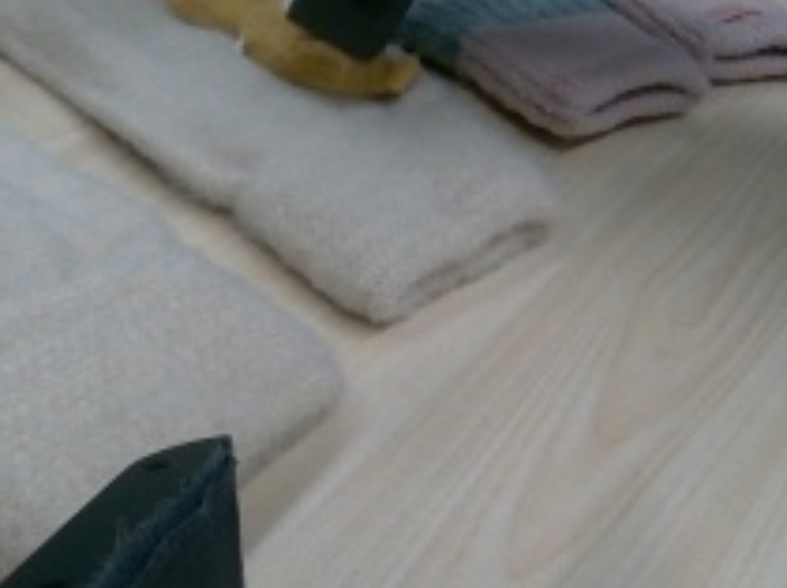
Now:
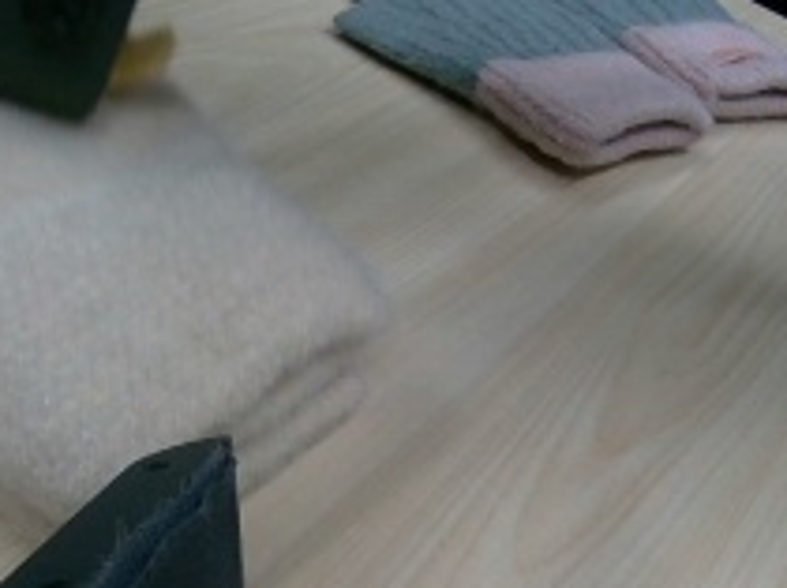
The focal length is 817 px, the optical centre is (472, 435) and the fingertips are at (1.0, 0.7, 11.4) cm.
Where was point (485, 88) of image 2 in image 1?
[467, 56]
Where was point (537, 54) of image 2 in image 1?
[523, 18]
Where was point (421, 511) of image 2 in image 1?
[407, 513]
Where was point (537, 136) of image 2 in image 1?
[524, 106]
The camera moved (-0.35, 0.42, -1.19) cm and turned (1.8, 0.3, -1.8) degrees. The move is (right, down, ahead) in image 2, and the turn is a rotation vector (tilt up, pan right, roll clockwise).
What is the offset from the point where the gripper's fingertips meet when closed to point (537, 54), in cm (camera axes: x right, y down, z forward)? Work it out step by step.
In image 1: (523, 18)
Lens distortion: small
With the camera's turn undone = (523, 18) rotated by (-1.8, -0.3, 1.8) degrees = (530, 52)
Parallax in x = 530 − 537 = -7 px, too small to triangulate
Depth ≈ 29.9 cm
Right of the camera ≈ 2.4 cm
Down from the camera ≈ -14.1 cm
Offset = (right, down, depth) − fingertips = (2.4, -14.1, 29.9) − (1.0, 0.7, 11.4) = (1.4, -14.8, 18.5) cm
Between the fingers? no
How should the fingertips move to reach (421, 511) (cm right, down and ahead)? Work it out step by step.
In image 1: (407, 513)
Lens distortion: small
With the camera's turn undone = (407, 513) rotated by (-1.8, -0.3, 1.8) degrees = (400, 537)
Parallax in y = 537 − 511 = 26 px
Pixels from centre = 537 − 435 = 102 px
Depth = (focal length × move down − pixels from centre × move ahead) ÷ parallax = (817 × 0.42 − 102 × (-1.19)) ÷ 26 = (343.14 − (-121.38)) ÷ 26 = 464.52 ÷ 26 = 17.9 cm
Right of the camera = (x − centre x) × depth ÷ focal length = (421 − 472) × 17.9 ÷ 817 = -1.1 cm
Down from the camera = (y − centre y) × depth ÷ focal length = (511 − 435) × 17.9 ÷ 817 = 1.7 cm
Offset = (right, down, depth) − fingertips = (-1.1, 1.7, 17.9) − (1.0, 0.7, 11.4) = (-2.1, 1.0, 6.5) cm
Between the fingers? no
